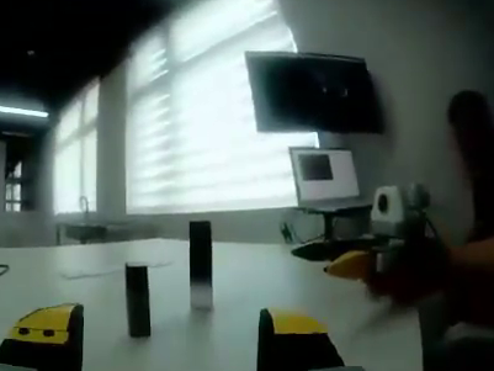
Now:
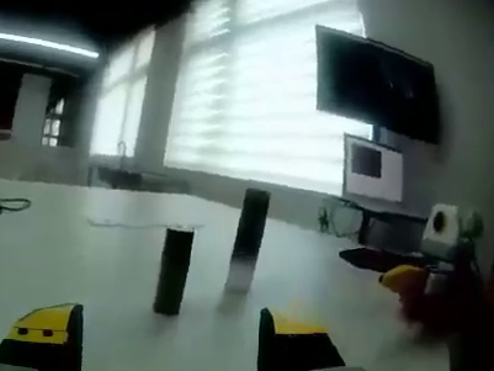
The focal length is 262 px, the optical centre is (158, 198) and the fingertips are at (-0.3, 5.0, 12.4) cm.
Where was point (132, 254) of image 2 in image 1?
[106, 297]
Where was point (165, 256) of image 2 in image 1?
[128, 289]
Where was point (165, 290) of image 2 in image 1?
[134, 316]
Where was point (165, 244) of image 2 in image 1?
[126, 279]
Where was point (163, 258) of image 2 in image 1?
[127, 291]
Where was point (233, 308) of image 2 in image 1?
[201, 324]
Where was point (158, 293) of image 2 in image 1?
[129, 321]
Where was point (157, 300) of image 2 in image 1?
[129, 326]
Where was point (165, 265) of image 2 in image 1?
[130, 296]
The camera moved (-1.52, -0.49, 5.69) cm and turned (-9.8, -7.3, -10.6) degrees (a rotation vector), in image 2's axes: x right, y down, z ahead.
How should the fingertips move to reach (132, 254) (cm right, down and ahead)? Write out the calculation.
Match in image 1: (106, 297)
Lens distortion: too large to triangulate
Estimated depth ≈ 38.2 cm
Right of the camera ≈ -3.9 cm
Down from the camera ≈ 8.3 cm
From the fingertips = (right, down, depth) − fingertips = (-3.9, 8.3, 38.2) − (-0.3, 5.0, 12.4) = (-3.6, 3.3, 25.8) cm
If I closed now, would that point be between the fingertips? no
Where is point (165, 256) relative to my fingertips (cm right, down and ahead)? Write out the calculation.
Match in image 1: (128, 289)
Lens distortion: too large to triangulate
Estimated depth ≈ 21.4 cm
Right of the camera ≈ 0.6 cm
Down from the camera ≈ 4.9 cm
From the fingertips = (right, down, depth) − fingertips = (0.6, 4.9, 21.4) − (-0.3, 5.0, 12.4) = (0.9, -0.1, 9.0) cm
If I closed now, would that point be between the fingertips? no
